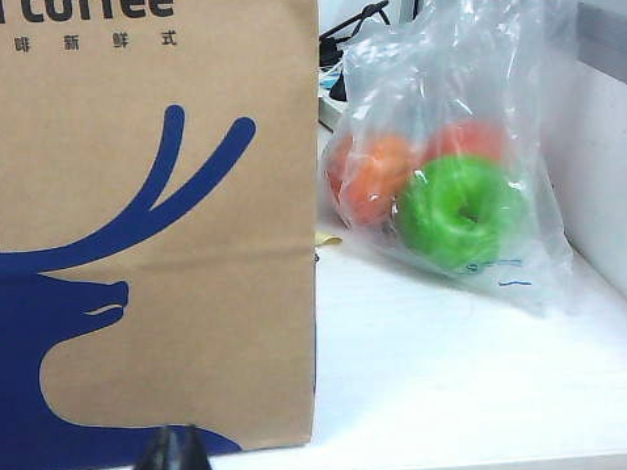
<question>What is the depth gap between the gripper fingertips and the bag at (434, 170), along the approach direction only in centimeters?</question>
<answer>27.8 cm</answer>
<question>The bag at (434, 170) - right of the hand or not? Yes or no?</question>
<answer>yes</answer>
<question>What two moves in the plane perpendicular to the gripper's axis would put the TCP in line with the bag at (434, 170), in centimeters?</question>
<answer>right by 13.2 cm, down by 10.3 cm</answer>
